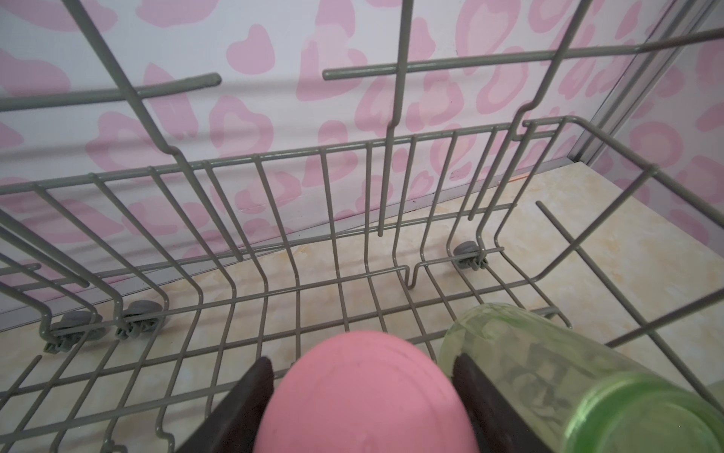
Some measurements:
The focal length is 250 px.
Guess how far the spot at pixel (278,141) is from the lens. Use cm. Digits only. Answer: 25.8
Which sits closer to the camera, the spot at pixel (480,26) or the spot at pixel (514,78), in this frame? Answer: spot at pixel (480,26)
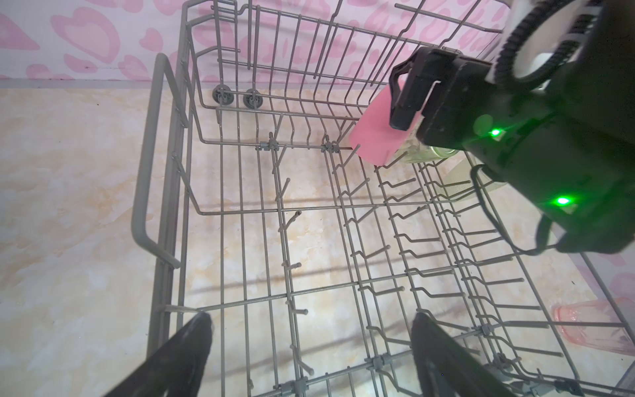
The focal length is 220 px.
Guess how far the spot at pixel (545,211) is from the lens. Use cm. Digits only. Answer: 13.5
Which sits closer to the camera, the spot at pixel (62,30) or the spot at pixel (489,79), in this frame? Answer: spot at pixel (489,79)
